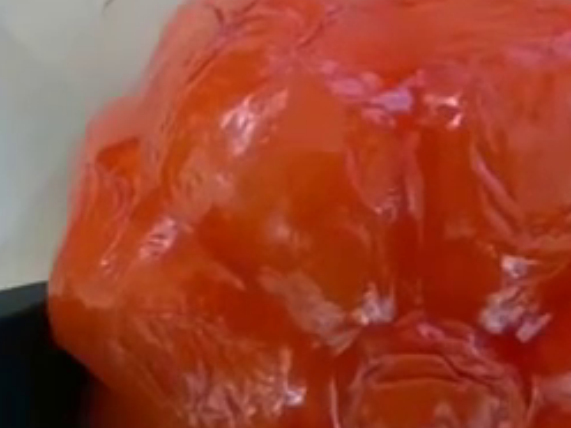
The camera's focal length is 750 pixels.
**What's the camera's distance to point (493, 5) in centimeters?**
7.3

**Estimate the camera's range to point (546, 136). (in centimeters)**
6.7

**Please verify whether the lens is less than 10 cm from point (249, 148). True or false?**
True.

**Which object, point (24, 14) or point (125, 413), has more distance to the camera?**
point (24, 14)

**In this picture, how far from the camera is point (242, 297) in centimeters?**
7.4

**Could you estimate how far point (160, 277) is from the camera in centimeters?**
7.5

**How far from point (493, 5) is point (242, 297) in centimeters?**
3.8

